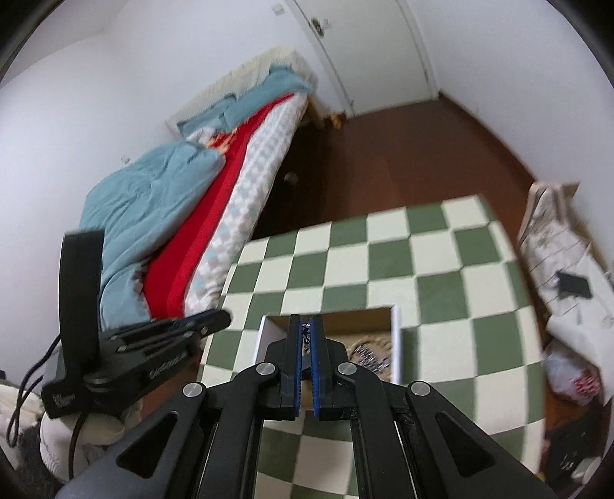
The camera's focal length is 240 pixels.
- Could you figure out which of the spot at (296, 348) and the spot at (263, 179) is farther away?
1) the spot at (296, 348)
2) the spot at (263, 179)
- 2
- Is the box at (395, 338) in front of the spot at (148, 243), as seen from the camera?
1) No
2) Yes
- 2
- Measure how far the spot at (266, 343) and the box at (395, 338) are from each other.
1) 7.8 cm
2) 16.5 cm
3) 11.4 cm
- 2
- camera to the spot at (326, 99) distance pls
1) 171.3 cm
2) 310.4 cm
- 1
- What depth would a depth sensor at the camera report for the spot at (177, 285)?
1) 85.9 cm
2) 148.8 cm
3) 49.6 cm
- 3
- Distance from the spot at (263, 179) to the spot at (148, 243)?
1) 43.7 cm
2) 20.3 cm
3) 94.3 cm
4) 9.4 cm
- 1
